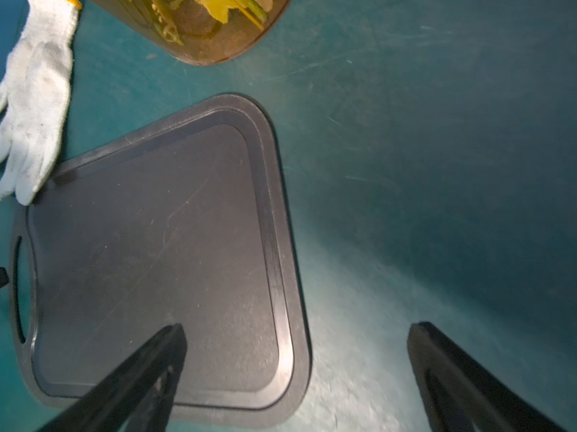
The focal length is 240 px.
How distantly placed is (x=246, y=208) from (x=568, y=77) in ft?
0.568

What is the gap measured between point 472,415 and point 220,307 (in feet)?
0.453

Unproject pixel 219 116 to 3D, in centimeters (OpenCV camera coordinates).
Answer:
(-5.0, -6.7, 17.4)

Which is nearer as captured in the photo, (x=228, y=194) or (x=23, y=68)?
(x=228, y=194)

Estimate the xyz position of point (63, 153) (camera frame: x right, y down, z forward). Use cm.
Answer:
(-22.1, -5.7, 23.7)

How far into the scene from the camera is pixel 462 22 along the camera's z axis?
123mm

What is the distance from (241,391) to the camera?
0.158 meters

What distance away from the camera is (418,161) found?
0.128m

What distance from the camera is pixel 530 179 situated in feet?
0.365

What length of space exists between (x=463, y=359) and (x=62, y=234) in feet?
1.023

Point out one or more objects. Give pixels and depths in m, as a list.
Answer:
- white glove (31,112): 0.244 m

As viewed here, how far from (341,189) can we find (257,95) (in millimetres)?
84

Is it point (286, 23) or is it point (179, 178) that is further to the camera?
point (179, 178)

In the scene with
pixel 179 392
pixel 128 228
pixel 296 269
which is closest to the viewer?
pixel 296 269

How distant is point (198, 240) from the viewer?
0.575 ft

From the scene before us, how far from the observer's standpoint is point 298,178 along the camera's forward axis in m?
0.151

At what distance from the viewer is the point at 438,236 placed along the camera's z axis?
12.3 centimetres

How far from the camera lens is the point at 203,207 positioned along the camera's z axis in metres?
0.175
